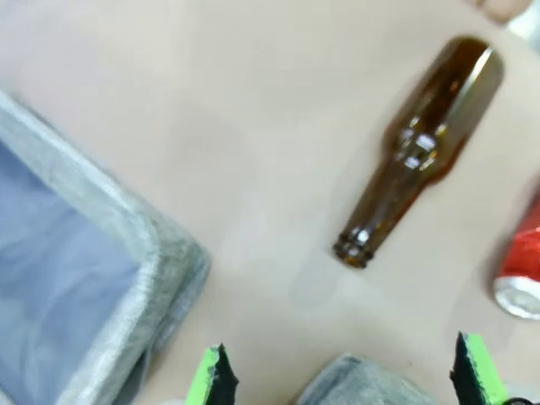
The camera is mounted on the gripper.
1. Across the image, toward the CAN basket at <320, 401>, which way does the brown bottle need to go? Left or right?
left
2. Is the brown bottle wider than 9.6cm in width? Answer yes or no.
no
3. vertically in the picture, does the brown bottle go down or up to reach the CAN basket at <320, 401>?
down
